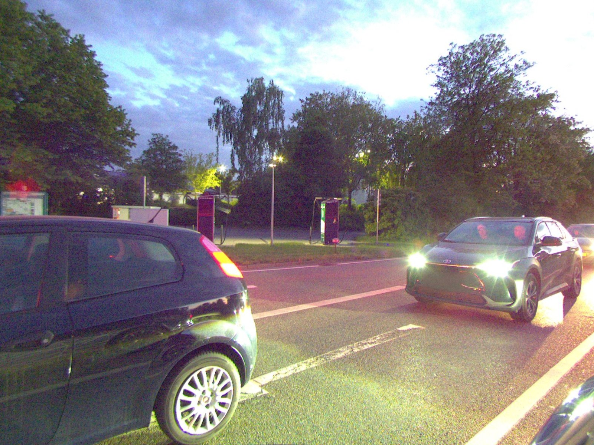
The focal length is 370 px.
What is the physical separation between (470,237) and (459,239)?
1.44ft

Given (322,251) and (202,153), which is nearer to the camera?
(322,251)

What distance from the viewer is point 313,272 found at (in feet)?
34.0

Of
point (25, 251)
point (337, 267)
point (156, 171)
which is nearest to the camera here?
point (25, 251)

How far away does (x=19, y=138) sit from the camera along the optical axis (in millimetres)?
20068

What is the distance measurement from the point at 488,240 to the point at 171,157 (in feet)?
146

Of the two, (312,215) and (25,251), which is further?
(312,215)

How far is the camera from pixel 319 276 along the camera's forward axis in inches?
380

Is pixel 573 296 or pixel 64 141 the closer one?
pixel 573 296

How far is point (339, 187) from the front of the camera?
133ft

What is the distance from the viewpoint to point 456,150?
1308 inches

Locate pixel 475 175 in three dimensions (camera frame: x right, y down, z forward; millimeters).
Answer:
(15802, -3965, 33401)

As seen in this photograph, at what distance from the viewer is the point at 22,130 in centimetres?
1817

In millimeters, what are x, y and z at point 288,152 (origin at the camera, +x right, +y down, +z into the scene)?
(-840, -6823, 36977)

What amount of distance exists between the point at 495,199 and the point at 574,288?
27393 millimetres

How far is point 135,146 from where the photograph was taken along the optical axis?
75.4ft

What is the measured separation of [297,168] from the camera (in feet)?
118

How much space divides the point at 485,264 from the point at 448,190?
2446 cm

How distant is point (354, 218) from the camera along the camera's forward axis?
4224 cm

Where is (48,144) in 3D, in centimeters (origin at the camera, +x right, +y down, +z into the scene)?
(-1520, -463, 2184)

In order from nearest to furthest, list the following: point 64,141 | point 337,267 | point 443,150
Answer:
point 337,267 < point 64,141 < point 443,150

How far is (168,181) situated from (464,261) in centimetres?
4309

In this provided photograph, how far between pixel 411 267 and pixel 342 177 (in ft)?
101
